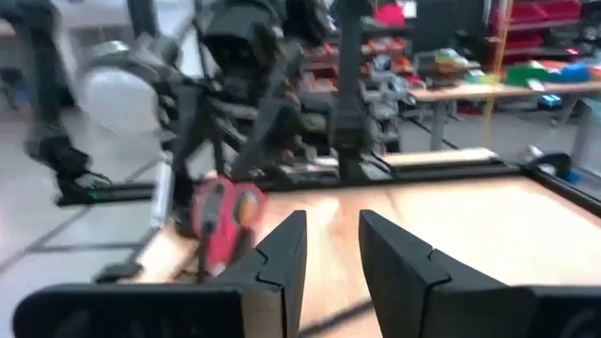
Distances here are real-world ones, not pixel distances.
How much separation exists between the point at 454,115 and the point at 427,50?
100.2cm

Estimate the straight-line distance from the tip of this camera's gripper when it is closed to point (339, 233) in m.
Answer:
0.388

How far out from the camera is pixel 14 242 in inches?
82.45

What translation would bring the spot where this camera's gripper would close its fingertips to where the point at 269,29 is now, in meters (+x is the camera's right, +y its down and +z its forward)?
(-0.038, -0.140, 0.150)

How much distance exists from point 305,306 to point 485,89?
226.5cm

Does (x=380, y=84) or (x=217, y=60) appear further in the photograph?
(x=380, y=84)

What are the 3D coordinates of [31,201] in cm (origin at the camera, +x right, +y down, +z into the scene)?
(-246.9, 28.0, 273.6)

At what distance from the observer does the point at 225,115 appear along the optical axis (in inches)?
11.74

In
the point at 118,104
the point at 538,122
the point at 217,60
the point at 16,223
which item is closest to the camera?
the point at 217,60

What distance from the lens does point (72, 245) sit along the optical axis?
6.529 ft

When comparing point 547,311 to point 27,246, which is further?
point 27,246

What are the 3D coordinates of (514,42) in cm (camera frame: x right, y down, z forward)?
(261.7, -157.8, 369.4)

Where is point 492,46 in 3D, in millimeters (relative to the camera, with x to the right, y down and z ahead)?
(2403, -1566, 3780)

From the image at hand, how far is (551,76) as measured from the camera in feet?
6.594

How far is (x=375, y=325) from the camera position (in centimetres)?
32.2

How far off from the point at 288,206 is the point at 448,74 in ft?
7.655

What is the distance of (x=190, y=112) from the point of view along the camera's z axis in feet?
0.899

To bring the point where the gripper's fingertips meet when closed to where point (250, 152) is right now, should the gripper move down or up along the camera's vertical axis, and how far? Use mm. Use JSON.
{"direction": "up", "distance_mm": 33}

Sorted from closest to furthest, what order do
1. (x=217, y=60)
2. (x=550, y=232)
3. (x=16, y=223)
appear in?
(x=217, y=60), (x=550, y=232), (x=16, y=223)

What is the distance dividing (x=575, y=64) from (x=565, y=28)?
1864mm

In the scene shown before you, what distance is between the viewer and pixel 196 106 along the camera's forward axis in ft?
0.914

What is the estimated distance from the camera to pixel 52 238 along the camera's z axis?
2.103 metres

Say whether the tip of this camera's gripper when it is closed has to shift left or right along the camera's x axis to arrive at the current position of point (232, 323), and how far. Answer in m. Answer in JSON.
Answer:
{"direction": "left", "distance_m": 0.019}

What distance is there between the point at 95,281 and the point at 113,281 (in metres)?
0.024

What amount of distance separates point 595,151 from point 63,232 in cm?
437.5

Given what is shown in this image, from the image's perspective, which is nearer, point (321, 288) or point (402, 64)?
point (321, 288)

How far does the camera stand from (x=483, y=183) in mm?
603
